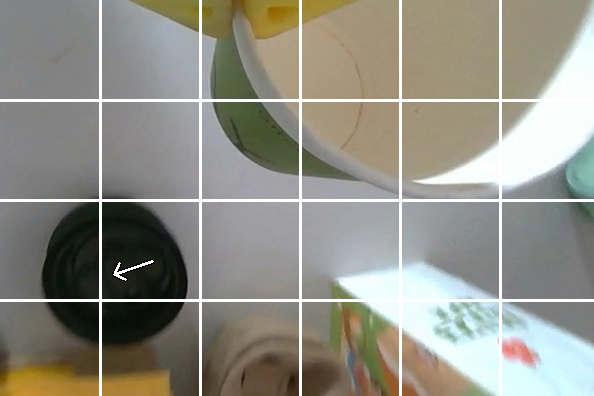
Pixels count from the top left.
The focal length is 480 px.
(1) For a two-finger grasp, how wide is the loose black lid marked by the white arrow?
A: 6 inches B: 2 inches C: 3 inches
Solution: C
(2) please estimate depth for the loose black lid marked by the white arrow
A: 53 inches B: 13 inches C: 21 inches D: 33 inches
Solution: B
